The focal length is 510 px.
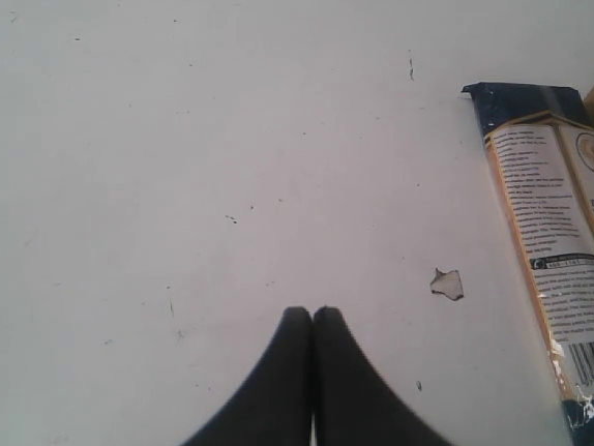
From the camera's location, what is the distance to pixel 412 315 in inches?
11.55

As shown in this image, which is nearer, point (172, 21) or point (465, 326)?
point (465, 326)

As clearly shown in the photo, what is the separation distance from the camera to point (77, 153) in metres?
0.332

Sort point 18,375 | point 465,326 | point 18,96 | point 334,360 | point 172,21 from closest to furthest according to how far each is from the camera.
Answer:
1. point 334,360
2. point 18,375
3. point 465,326
4. point 18,96
5. point 172,21

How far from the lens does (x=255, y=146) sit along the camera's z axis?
355 mm

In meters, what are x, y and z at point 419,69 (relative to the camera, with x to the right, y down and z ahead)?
(0.104, -0.129, 0.427)

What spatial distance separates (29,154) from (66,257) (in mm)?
84

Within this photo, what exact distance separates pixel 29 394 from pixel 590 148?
368 millimetres

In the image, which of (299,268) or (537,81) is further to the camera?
(537,81)

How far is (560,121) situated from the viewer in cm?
36.2

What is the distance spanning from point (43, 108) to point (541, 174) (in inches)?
13.33

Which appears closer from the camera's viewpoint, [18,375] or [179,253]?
[18,375]

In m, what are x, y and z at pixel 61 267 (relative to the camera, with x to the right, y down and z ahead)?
(-0.129, 0.024, 0.284)

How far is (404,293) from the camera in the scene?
11.85 inches

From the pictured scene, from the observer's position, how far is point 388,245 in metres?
0.320

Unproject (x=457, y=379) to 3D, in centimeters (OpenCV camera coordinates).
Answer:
(8.6, 8.3, 27.5)

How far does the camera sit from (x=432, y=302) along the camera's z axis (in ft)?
0.984

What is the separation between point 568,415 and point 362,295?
0.119 m

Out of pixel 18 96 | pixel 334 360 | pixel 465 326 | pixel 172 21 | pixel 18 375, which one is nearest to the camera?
pixel 334 360

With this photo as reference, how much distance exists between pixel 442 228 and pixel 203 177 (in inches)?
6.30

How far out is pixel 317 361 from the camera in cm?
9.2

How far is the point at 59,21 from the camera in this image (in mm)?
406

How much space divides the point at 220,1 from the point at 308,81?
12.3 cm
